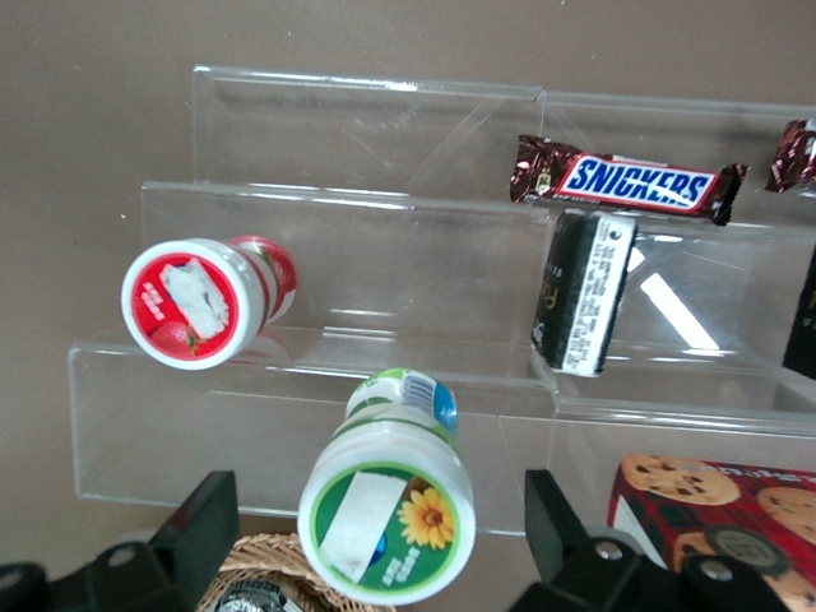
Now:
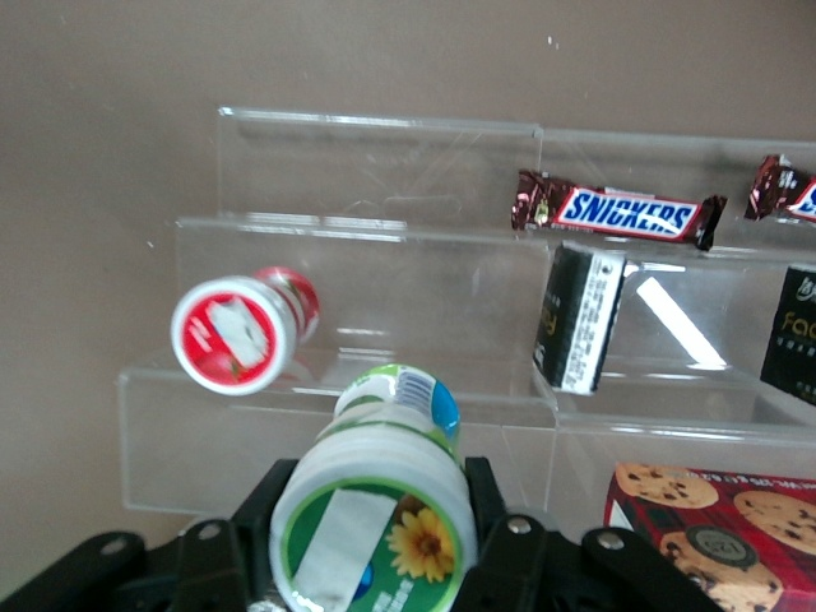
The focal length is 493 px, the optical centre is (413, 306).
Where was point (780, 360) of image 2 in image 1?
[806, 343]
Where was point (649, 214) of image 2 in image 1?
[661, 185]
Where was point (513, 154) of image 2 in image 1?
[512, 120]
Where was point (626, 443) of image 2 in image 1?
[633, 432]
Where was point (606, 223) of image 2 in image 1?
[613, 194]
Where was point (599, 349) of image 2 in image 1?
[605, 326]
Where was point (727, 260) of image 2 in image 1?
[747, 233]
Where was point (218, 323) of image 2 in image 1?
[173, 287]
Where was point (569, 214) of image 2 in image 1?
[573, 184]
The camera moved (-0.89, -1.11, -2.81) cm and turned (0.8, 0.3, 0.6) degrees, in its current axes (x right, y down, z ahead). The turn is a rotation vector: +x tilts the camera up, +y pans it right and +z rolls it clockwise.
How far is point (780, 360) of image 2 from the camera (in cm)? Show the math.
Same point in image 1: (806, 343)
Lens distortion: small
Corrected for the turn = (806, 343) rotated by (-0.8, -0.3, -0.6) degrees = (803, 346)
Shift in x = 803 - 780 = 23 px
Pixels from centre = 803 - 413 = 390 px
Depth = (focal length × move right - pixels from centre × move ahead) / shift = (493 × (-0.89) - 390 × (-2.81)) / 23 = (-438.77 - (-1095.9)) / 23 = 657.13 / 23 = 28.6 cm
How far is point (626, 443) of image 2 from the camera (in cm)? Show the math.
Same point in image 1: (633, 432)
Lens distortion: small
Corrected for the turn = (633, 432) rotated by (-0.8, -0.3, -0.6) degrees = (632, 437)
Shift in x = 632 - 626 = 6 px, too small to triangulate
Depth ≈ 25.9 cm
